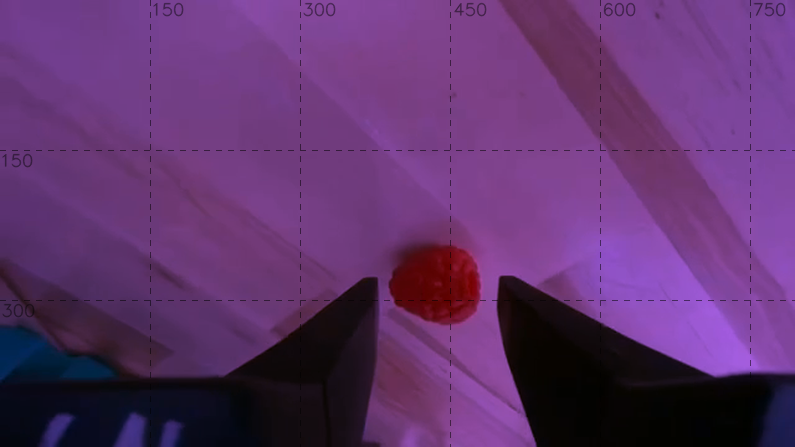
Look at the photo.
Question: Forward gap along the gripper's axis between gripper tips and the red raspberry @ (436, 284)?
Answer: 0.7 cm

